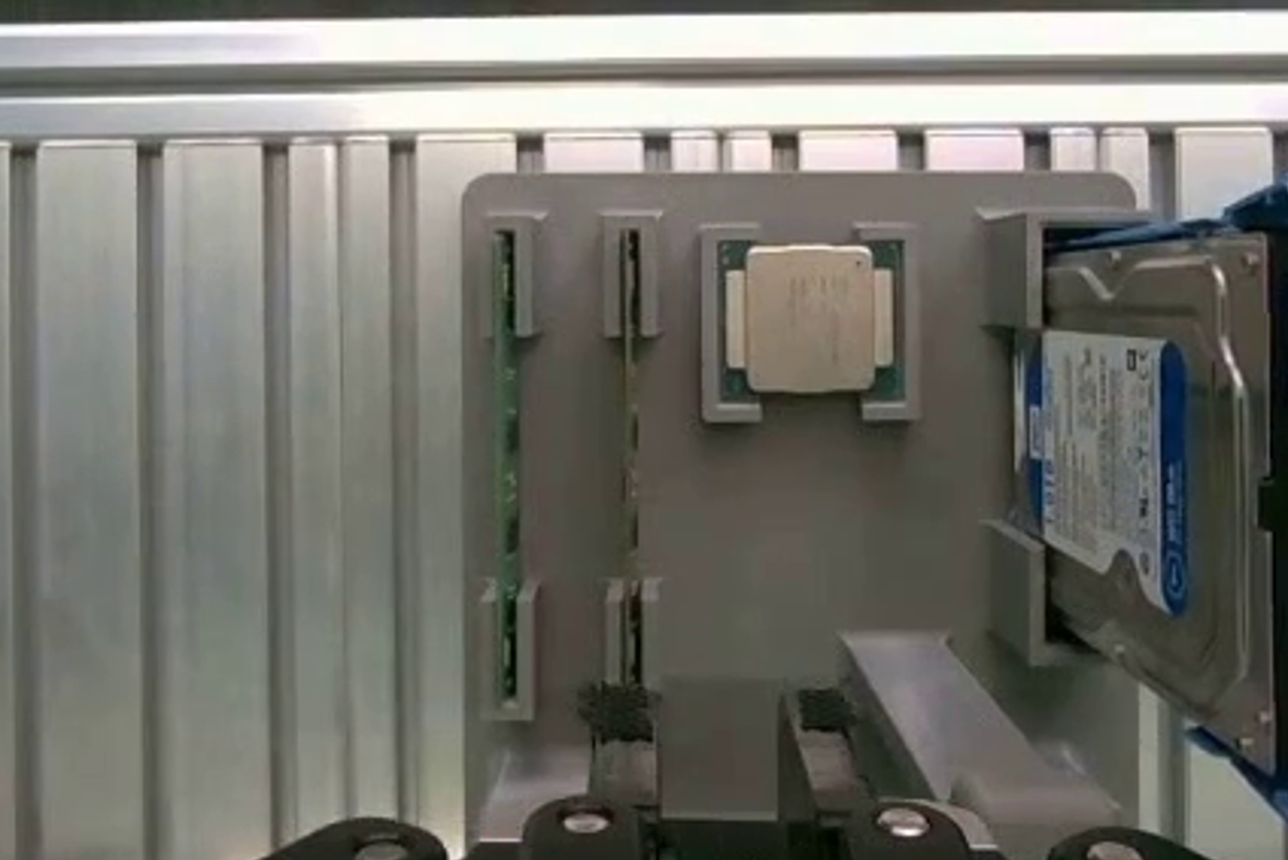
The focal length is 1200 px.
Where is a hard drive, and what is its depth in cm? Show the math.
Position in the image: (1198, 505)
Opposite edges: (1196, 238), (1205, 734)
Apparent size = sqrt((1205 - 1196)**2 + (734 - 238)**2) = 496 px
Real size ~ 10.1 cm
Depth = focal length * real size / apparent size = 1200 * 10.1 / 496 = 24.4 cm
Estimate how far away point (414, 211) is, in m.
0.376
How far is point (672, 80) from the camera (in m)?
0.381
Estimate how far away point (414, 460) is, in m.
0.371
